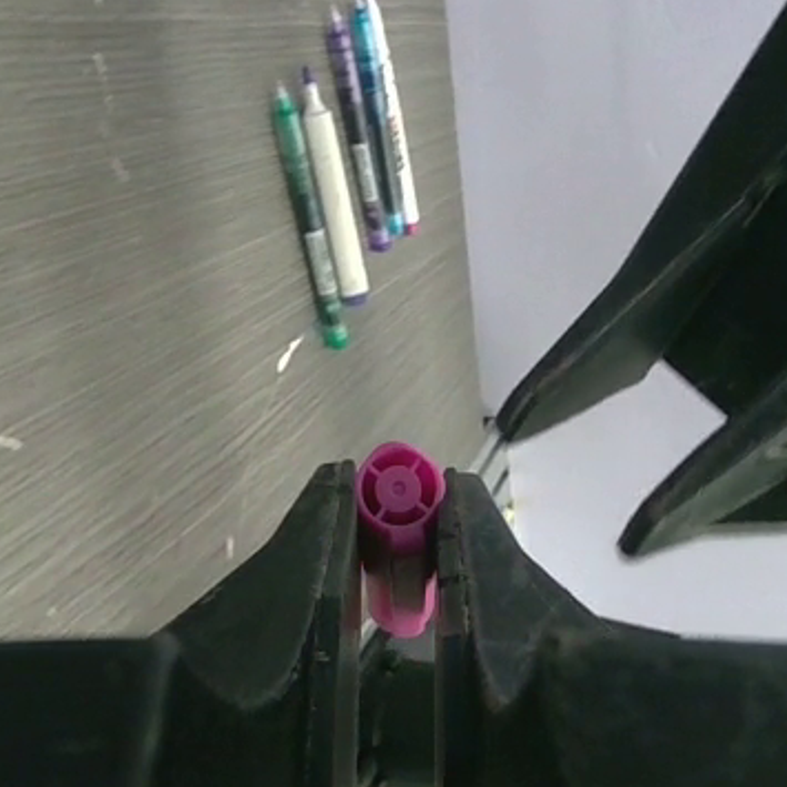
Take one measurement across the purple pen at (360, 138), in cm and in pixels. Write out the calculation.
Real span: about 11.9 cm
Edges: (333, 7), (383, 248)
Apparent span = sqrt((383 - 333)^2 + (248 - 7)^2) = 246 px
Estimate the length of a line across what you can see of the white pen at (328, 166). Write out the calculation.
Real span: about 10.8 cm
Edges: (309, 69), (356, 304)
Apparent span = sqrt((356 - 309)^2 + (304 - 69)^2) = 240 px
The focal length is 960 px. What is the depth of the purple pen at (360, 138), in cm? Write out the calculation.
Distance = focal length * real span / apparent span = 960 * 11.9 / 246 = 46.4 cm
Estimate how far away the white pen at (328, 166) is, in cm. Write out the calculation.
Distance = focal length * real span / apparent span = 960 * 10.8 / 240 = 43.2 cm
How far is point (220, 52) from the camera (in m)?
0.355
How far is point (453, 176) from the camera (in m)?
0.635
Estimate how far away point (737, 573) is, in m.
0.723
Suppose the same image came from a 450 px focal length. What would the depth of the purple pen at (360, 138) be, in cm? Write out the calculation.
Distance = focal length * real span / apparent span = 450 * 11.9 / 246 = 21.8 cm
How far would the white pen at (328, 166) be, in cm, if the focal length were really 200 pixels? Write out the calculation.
Distance = focal length * real span / apparent span = 200 * 10.8 / 240 = 9.0 cm
